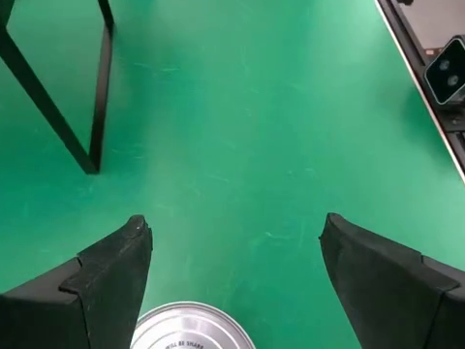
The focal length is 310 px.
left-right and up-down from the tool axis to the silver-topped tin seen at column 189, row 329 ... left 2.0 cm, down 8.2 cm
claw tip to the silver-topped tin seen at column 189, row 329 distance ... 9.2 cm
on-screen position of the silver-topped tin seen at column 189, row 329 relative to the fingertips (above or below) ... below
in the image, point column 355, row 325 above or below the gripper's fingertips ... below
